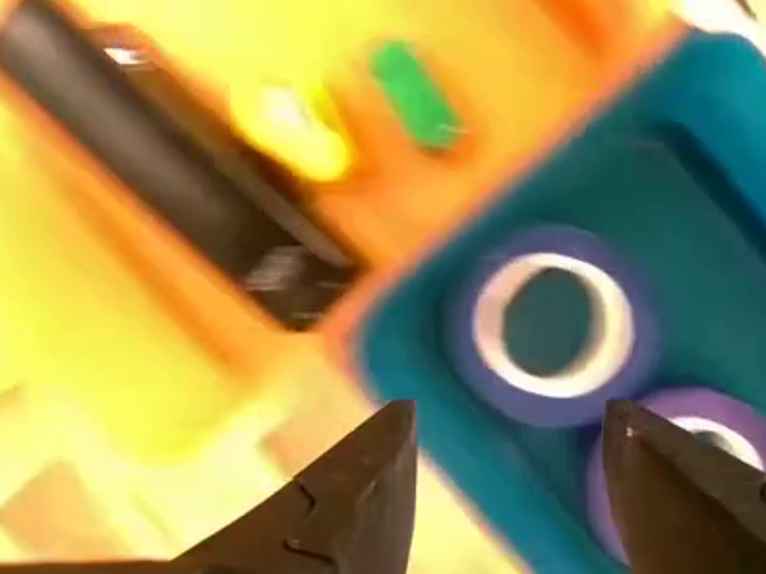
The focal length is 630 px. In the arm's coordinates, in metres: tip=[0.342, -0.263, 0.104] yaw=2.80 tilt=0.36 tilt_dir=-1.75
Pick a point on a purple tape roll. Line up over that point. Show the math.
Purple tape roll: at (699, 408)
Going straight down, the gripper lands at: (504, 372)
Gap right in the picture ≈ 0.061 m
Gap up in the picture ≈ -0.011 m
Picture right, in the arm's axes = (cos(yaw), sin(yaw)) = (cos(2.80), sin(2.80)) = (-0.942, 0.335)
Picture up, in the arm's axes = (-sin(yaw), cos(yaw)) = (-0.335, -0.942)
Move = gap right · picture right + gap up · picture up = 0.061 · (-0.942, 0.335) + (-0.011) · (-0.335, -0.942) = (-0.054, 0.031) m
Goal = tip + move = (0.342, -0.263) + (-0.054, 0.031) = (0.288, -0.232) m
Length of the move = √((-0.054)² + 0.031²) = 0.062 m
Lined up before the move (within 0.02 m)? 0.062 ≥ 0.02, so no
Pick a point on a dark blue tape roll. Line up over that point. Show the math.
Dark blue tape roll: at (552, 412)
Going straight down, the gripper lands at: (504, 372)
Gap right in the picture ≈ 0.015 m
Gap up in the picture ≈ -0.014 m
Picture right, in the arm's axes = (cos(yaw), sin(yaw)) = (cos(2.80), sin(2.80)) = (-0.942, 0.335)
Picture up, in the arm's axes = (-sin(yaw), cos(yaw)) = (-0.335, -0.942)
Move = gap right · picture right + gap up · picture up = 0.015 · (-0.942, 0.335) + (-0.014) · (-0.335, -0.942) = (-0.009, 0.018) m
Goal = tip + move = (0.342, -0.263) + (-0.009, 0.018) = (0.333, -0.245) m
Length of the move = √((-0.009)² + 0.018²) = 0.02012 m
Lined up before the move (within 0.02 m)? 0.02012 ≥ 0.02, so no
